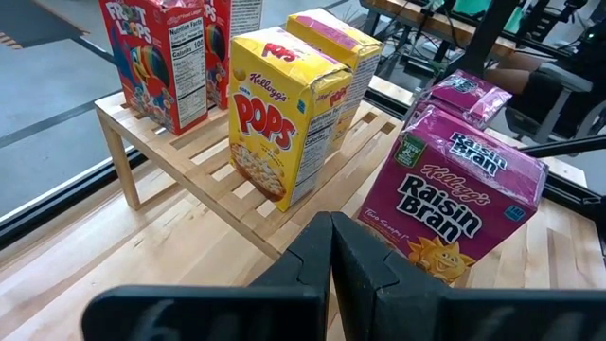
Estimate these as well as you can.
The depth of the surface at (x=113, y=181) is 0.452 m.
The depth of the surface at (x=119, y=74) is 0.271 m.
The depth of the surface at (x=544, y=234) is 0.546 m.
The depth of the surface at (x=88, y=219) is 0.401 m.
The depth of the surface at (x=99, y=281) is 0.352 m.
